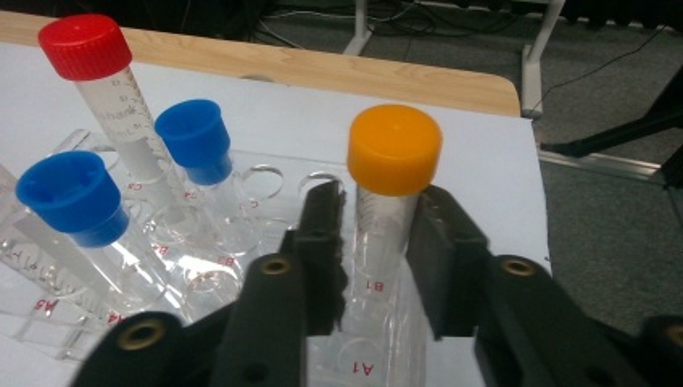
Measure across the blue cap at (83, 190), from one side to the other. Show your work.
True span ~ 1.6 cm
Opposite edges: (54, 226), (104, 166)
Apparent span = sqrt((104 - 54)**2 + (226 - 166)**2) = 78 px
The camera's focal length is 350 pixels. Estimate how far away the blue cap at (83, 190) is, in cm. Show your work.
Distance = focal length * true span / apparent span = 350 * 1.6 / 78 = 7.2 cm
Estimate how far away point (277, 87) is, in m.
0.303
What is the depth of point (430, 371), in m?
0.155
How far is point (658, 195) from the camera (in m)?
1.054
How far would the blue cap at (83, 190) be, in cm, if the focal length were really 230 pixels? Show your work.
Distance = focal length * true span / apparent span = 230 * 1.6 / 78 = 4.7 cm
